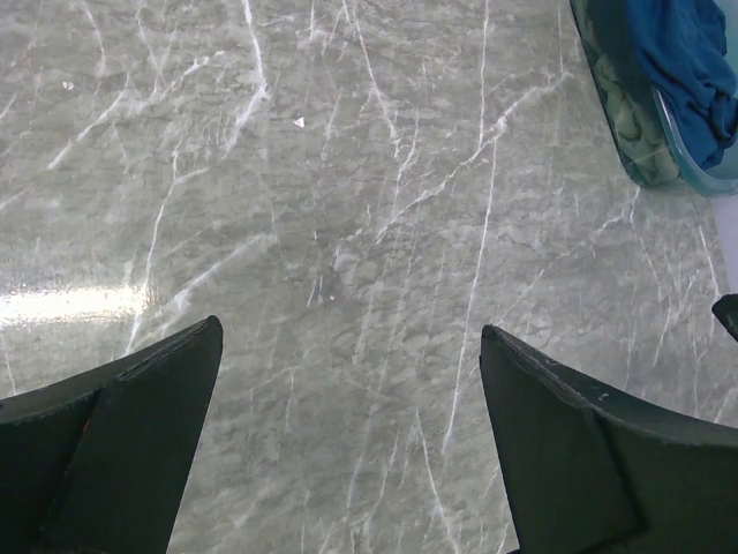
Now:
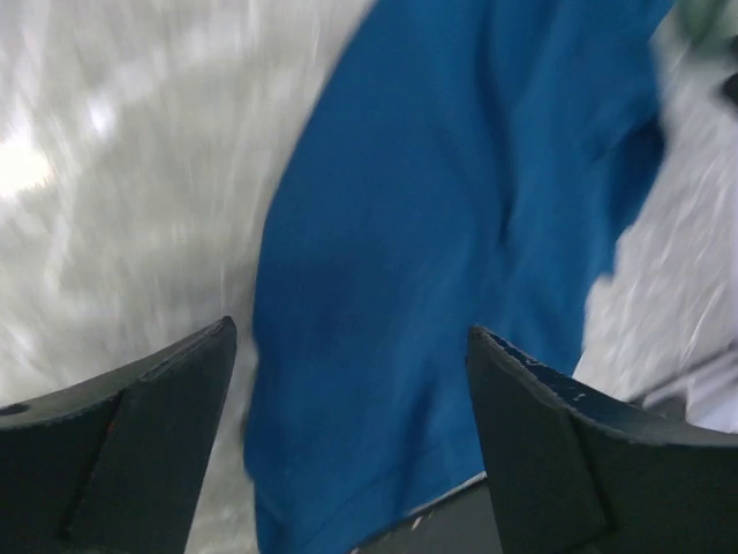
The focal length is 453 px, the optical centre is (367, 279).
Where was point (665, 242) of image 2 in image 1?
[654, 348]
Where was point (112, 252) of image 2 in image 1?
hidden
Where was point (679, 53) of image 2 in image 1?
[637, 189]
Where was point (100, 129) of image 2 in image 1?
[180, 307]
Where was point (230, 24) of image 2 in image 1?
[258, 234]
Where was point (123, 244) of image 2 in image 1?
hidden
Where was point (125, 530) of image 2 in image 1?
on the gripper
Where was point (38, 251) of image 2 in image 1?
hidden
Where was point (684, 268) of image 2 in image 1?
[682, 370]
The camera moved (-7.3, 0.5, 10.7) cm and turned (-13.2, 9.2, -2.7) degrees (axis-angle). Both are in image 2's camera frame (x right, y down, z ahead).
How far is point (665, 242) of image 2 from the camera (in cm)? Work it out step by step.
Same point in image 1: (654, 348)
Lens distortion: small
Without the rotation = (654, 348) rotated by (13.2, -9.2, 2.7) degrees = (557, 252)
Parallax in x = 557 − 665 = -108 px
Pixels from centre = 557 − 367 = 190 px
Depth = (focal length × move right − pixels from centre × move ahead) ÷ parallax = (453 × (-7.3) − 190 × 10.7) ÷ (-108) = (-3306.9 − 2033) ÷ (-108) = -5339.9 ÷ (-108) = 49.4 cm
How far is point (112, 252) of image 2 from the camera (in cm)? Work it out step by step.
Same point in image 1: hidden, so can't triangulate
Estimated depth ≈ 20.7 cm
